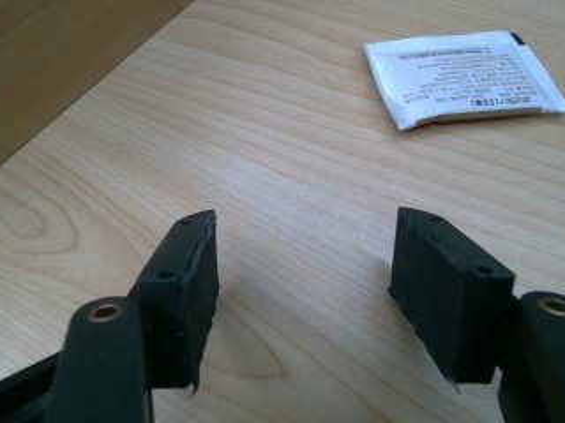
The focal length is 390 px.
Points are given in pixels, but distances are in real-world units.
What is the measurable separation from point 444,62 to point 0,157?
168 millimetres

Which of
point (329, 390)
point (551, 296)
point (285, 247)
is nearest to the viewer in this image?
point (551, 296)

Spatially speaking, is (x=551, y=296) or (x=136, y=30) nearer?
(x=551, y=296)

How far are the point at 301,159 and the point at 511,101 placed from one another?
74mm

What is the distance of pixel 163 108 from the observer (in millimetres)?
150

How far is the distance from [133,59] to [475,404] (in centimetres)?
17.6

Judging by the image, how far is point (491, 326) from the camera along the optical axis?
6.7 cm

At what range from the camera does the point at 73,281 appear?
4.52 inches

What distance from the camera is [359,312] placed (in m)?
0.106

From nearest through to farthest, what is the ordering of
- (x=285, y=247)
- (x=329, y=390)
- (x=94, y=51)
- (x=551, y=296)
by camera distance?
(x=551, y=296)
(x=329, y=390)
(x=285, y=247)
(x=94, y=51)

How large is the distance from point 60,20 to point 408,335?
155mm

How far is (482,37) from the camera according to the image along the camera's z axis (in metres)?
0.156

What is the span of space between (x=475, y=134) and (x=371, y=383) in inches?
3.60

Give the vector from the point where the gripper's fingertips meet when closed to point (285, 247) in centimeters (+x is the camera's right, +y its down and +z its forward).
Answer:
(-0.6, 0.4, 0.4)

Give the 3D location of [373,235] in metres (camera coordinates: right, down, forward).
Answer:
(0.028, 0.007, 0.117)

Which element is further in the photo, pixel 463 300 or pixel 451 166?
pixel 451 166

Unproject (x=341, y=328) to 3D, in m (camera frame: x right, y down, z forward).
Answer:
(0.016, 0.032, 0.104)

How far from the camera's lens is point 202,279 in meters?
0.077

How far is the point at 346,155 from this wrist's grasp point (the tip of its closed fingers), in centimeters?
3.6

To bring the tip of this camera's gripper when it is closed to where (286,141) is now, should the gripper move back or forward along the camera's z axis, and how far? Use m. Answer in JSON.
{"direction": "forward", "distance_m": 0.025}

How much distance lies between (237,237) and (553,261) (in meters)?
0.092

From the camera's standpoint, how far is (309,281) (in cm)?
11.1

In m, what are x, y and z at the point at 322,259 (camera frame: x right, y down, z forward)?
(0.012, 0.014, 0.114)

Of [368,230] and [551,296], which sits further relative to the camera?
[368,230]

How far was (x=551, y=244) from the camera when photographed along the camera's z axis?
0.369 feet

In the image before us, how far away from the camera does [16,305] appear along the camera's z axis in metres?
0.112

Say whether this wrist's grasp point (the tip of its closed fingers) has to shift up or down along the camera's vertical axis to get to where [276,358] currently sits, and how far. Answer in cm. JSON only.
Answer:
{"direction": "down", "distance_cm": 3.2}
